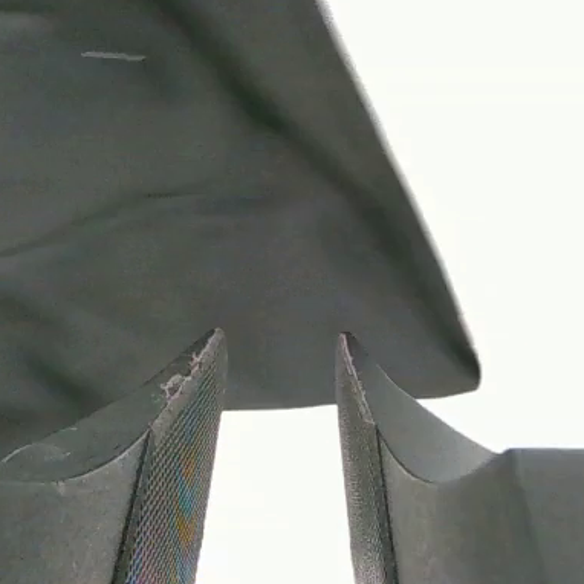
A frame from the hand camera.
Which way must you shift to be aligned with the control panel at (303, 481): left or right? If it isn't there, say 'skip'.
skip
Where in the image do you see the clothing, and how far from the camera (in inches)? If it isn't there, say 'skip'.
(107, 211), 7.9 inches
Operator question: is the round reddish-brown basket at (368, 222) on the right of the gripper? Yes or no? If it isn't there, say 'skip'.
skip
